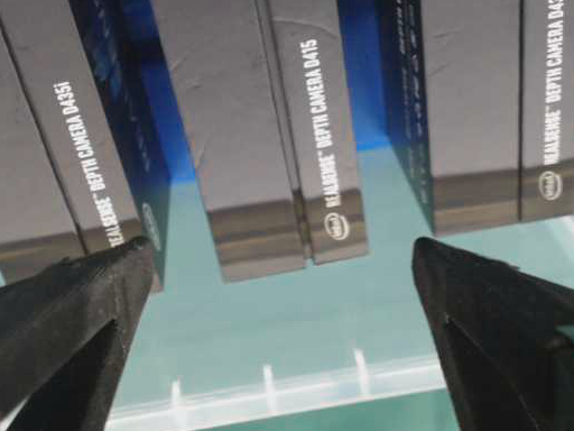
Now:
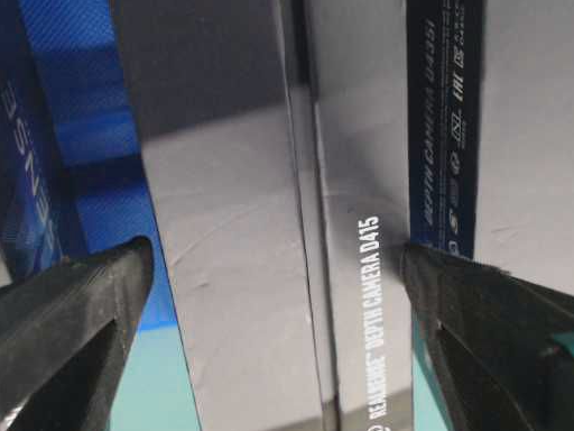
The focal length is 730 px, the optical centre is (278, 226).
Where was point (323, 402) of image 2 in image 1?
[293, 190]
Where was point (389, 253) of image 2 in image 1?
[328, 69]
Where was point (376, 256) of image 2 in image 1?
[317, 71]
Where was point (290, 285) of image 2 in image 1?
[258, 92]
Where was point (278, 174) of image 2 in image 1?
[242, 2]
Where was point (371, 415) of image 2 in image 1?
[328, 204]
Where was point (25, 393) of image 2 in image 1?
on the gripper
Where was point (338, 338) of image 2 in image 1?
[296, 137]
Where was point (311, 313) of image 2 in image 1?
[274, 116]
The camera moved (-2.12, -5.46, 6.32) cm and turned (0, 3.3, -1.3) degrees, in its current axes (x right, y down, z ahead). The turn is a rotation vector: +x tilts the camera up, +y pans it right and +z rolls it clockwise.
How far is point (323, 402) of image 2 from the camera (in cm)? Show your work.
In image 1: (293, 190)
Lens distortion: small
With the camera's turn undone = (293, 190) rotated by (0, -3.3, 1.3) degrees = (252, 190)
Disparity in y = 190 - 402 = -212 px
Pixels from centre = 190 - 226 = -36 px
Depth = (focal length * move down - pixels from centre * move ahead) / disparity = (730 * (-5.46) - (-36) * 6.32) / (-212) = (-3985.8 - (-227.52)) / (-212) = -3758.28 / (-212) = 17.7 cm
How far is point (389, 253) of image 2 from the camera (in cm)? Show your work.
In image 1: (328, 69)
Lens distortion: small
With the camera's turn undone = (328, 69) rotated by (0, -3.3, 1.3) degrees = (289, 70)
Disparity in y = 70 - 253 = -183 px
Pixels from centre = 70 - 226 = -156 px
Depth = (focal length * move down - pixels from centre * move ahead) / disparity = (730 * (-5.46) - (-156) * 6.32) / (-183) = (-3985.8 - (-985.92)) / (-183) = -2999.88 / (-183) = 16.4 cm
